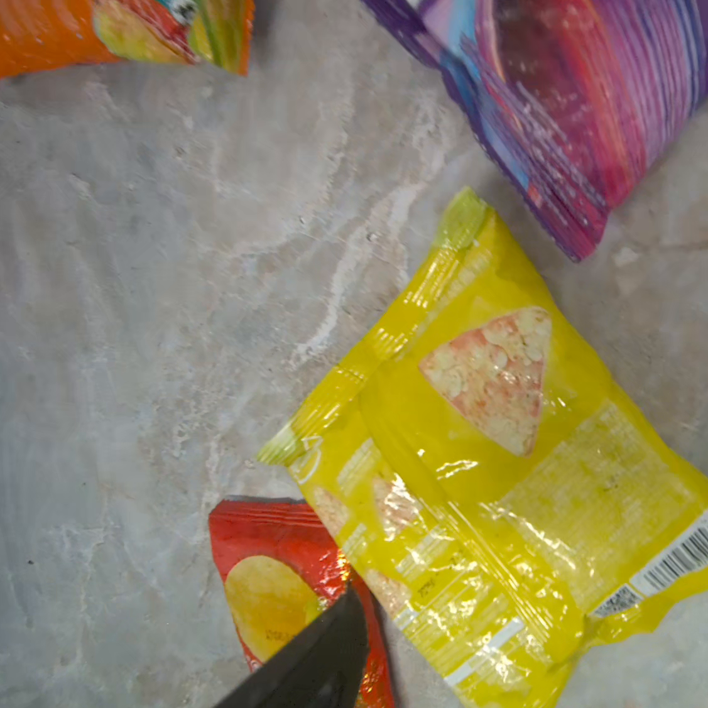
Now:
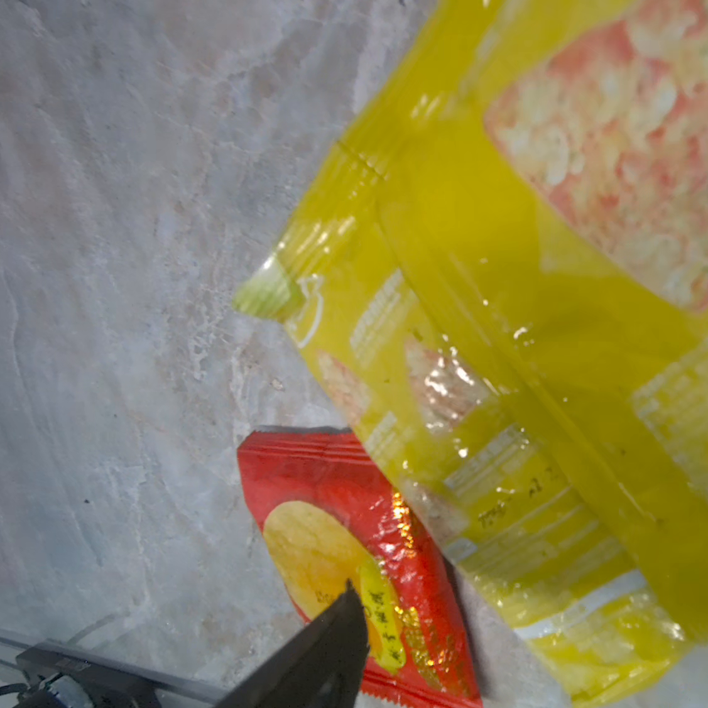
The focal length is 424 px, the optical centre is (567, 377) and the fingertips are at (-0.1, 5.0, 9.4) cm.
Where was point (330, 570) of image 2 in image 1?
[281, 611]
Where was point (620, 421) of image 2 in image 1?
[494, 518]
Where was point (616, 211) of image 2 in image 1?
[484, 408]
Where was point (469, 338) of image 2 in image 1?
[410, 475]
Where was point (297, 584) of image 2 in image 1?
[250, 626]
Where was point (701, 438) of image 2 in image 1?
[535, 523]
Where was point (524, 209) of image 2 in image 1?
[440, 407]
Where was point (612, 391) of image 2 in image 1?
[488, 501]
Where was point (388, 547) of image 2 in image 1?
[331, 589]
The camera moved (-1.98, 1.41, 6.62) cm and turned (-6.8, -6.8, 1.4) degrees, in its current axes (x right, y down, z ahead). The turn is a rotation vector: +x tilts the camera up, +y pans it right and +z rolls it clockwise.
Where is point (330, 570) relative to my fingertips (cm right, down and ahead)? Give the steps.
Match in image 1: (281, 611)
Lens distortion: small
Without the rotation = (281, 611) rotated by (6.8, 6.8, -1.4) degrees = (366, 542)
Disparity in x = 366 - 330 = 36 px
Pixels from centre = 366 - 567 = -201 px
Depth = (focal length * move right - pixels from centre * move ahead) / disparity = (424 * (-1.98) - (-201) * 6.62) / 36 = (-839.52 - (-1330.62)) / 36 = 491.1 / 36 = 13.6 cm
Right of the camera ≈ -7.6 cm
Down from the camera ≈ 5.8 cm
Offset = (right, down, depth) - fingertips = (-7.6, 5.8, 13.6) - (-0.1, 5.0, 9.4) = (-7.5, 0.8, 4.2) cm
Would closing now pinch that exact spot? no
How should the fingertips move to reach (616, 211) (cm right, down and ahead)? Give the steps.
Match in image 1: (484, 408)
Lens distortion: small, but non-square pixels can throw off triangulation
Estimated depth ≈ 7.4 cm
Right of the camera ≈ 0.9 cm
Down from the camera ≈ -2.7 cm
Offset = (right, down, depth) - fingertips = (0.9, -2.7, 7.4) - (-0.1, 5.0, 9.4) = (1.0, -7.7, -2.0) cm
Would closing now pinch that exact spot? no
